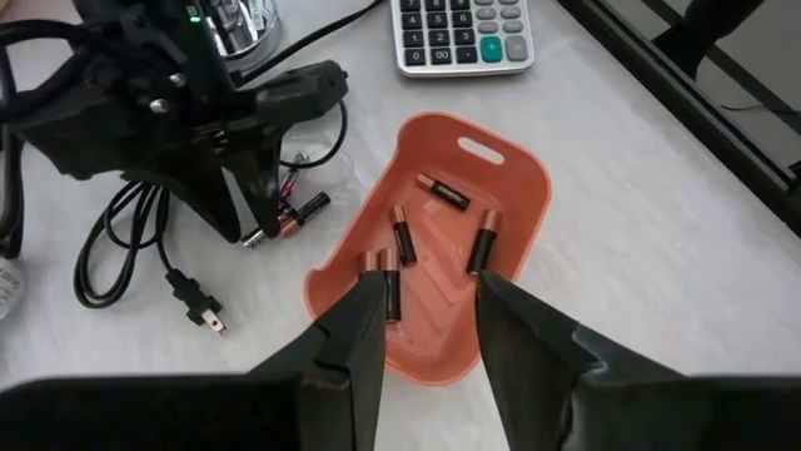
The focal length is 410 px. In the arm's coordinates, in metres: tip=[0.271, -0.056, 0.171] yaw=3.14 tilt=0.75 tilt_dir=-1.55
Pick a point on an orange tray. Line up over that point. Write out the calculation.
Orange tray: pixel (432, 342)
Where the gripper would land: (422, 353)
Error right in the picture ≈ 0.007 m
Error up in the picture ≈ 0.007 m
Picture right, in the arm's axes = (cos(yaw), sin(yaw)) = (cos(3.14), sin(3.14)) = (-1.000, 0.002)
Picture up, in the arm's axes = (-sin(yaw), cos(yaw)) = (-0.002, -1.000)
Move = error right · picture right + error up · picture up = 0.007 · (-1.000, 0.002) + 0.007 · (-0.002, -1.000) = (-0.007, -0.007) m
Goal = tip + move = (0.271, -0.056) + (-0.007, -0.007) = (0.264, -0.063) m
Length of the move = √((-0.007)² + (-0.007)²) = 0.010 m
Lined up to begin with (within 0.02 m)? 0.010 < 0.02, so yes
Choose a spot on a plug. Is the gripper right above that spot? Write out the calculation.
Plug: pixel (204, 306)
Where the gripper would land: (422, 353)
Error right in the picture ≈ -0.139 m
Error up in the picture ≈ 0.027 m
Picture right, in the arm's axes = (cos(yaw), sin(yaw)) = (cos(3.14), sin(3.14)) = (-1.000, 0.002)
Picture up, in the arm's axes = (-sin(yaw), cos(yaw)) = (-0.002, -1.000)
Move = error right · picture right + error up · picture up = -0.139 · (-1.000, 0.002) + 0.027 · (-0.002, -1.000) = (0.139, -0.027) m
Goal = tip + move = (0.271, -0.056) + (0.139, -0.027) = (0.410, -0.083) m
Length of the move = √(0.139² + (-0.027)²) = 0.142 m
Lined up (within 0.02 m)? 0.142 ≥ 0.02, so no
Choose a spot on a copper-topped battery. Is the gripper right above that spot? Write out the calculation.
Copper-topped battery: pixel (441, 189)
Where the gripper would land: (422, 353)
Error right in the picture ≈ 0.016 m
Error up in the picture ≈ 0.114 m
Picture right, in the arm's axes = (cos(yaw), sin(yaw)) = (cos(3.14), sin(3.14)) = (-1.000, 0.002)
Picture up, in the arm's axes = (-sin(yaw), cos(yaw)) = (-0.002, -1.000)
Move = error right · picture right + error up · picture up = 0.016 · (-1.000, 0.002) + 0.114 · (-0.002, -1.000) = (-0.016, -0.114) m
Goal = tip + move = (0.271, -0.056) + (-0.016, -0.114) = (0.255, -0.170) m
Length of the move = √((-0.016)² + (-0.114)²) = 0.115 m
Lined up (within 0.02 m)? 0.115 ≥ 0.02, so no
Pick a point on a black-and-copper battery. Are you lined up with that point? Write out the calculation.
Black-and-copper battery: pixel (491, 218)
Where the gripper would land: (422, 353)
Error right in the picture ≈ 0.051 m
Error up in the picture ≈ 0.091 m
Picture right, in the arm's axes = (cos(yaw), sin(yaw)) = (cos(3.14), sin(3.14)) = (-1.000, 0.002)
Picture up, in the arm's axes = (-sin(yaw), cos(yaw)) = (-0.002, -1.000)
Move = error right · picture right + error up · picture up = 0.051 · (-1.000, 0.002) + 0.091 · (-0.002, -1.000) = (-0.051, -0.091) m
Goal = tip + move = (0.271, -0.056) + (-0.051, -0.091) = (0.220, -0.147) m
Length of the move = √((-0.051)² + (-0.091)²) = 0.104 m
Lined up (within 0.02 m)? 0.104 ≥ 0.02, so no
